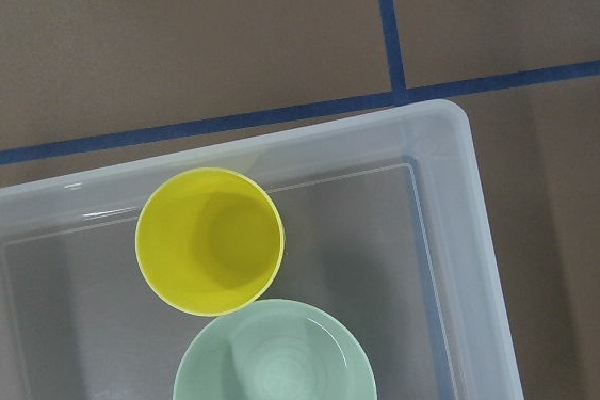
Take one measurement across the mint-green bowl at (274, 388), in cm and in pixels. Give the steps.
Real size ≈ 12.3 cm
Edge pixels: (174, 386), (375, 386)
Size in the image = 375 - 174 = 201 px
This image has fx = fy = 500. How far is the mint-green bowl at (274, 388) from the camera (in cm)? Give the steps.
Depth = focal length · real size / size in the image = 500 · 12.3 / 201 = 30.6 cm
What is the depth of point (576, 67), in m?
0.34
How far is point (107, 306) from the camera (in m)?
0.34
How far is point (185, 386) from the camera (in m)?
0.31
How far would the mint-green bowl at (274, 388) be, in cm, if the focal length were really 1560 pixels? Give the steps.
Depth = focal length · real size / size in the image = 1560 · 12.3 / 201 = 95.5 cm
